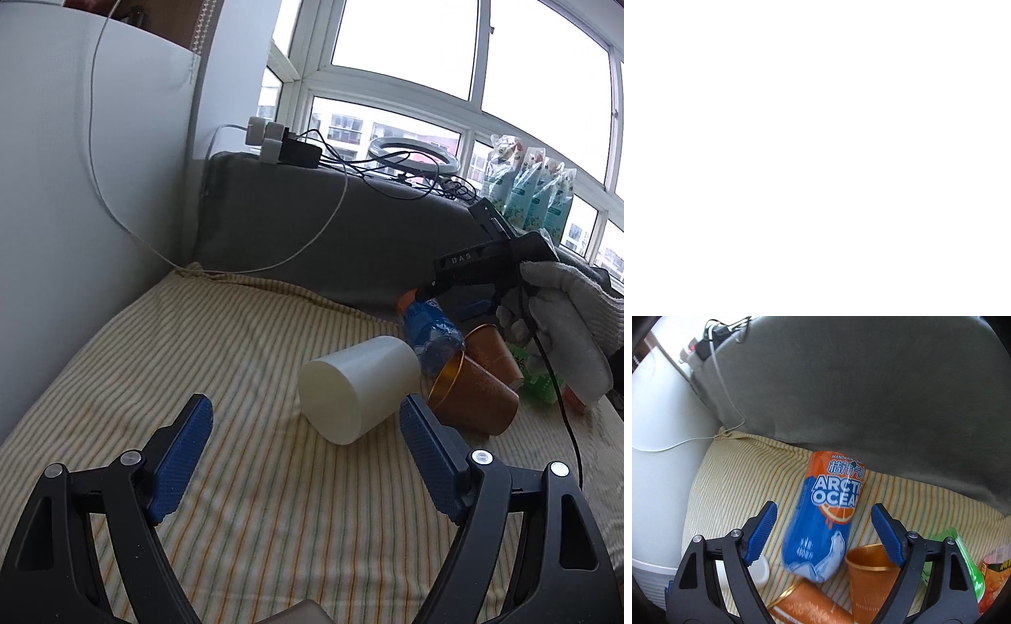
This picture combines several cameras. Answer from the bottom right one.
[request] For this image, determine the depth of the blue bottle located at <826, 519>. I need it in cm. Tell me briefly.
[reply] 11.9 centimetres.
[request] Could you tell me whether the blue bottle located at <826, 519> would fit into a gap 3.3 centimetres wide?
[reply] no
